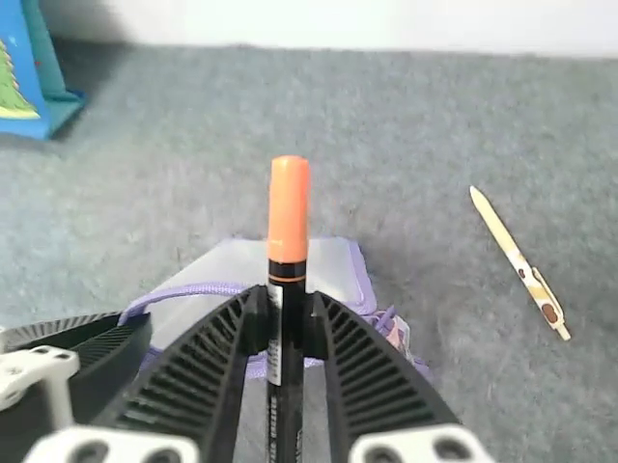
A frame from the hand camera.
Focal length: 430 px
Prompt: how far away is the spot at (296,27) from the spot at (383,352)
Answer in m.
Response: 0.471

Prompt: From the camera's point of view, which is nearer: the spot at (383,352) or the spot at (464,264)?
Response: spot at (383,352)

Prompt: depth from camera for the spot at (11,76)
Answer in m.
Response: 0.496

Prompt: Along the viewing direction, how far away is the spot at (85,287), in m?
Response: 0.443

Prompt: Which is farther out, the spot at (473,164) or the spot at (122,16)?
Response: spot at (122,16)

Prompt: What's the camera's distance to the spot at (296,27), in m?
Response: 0.492

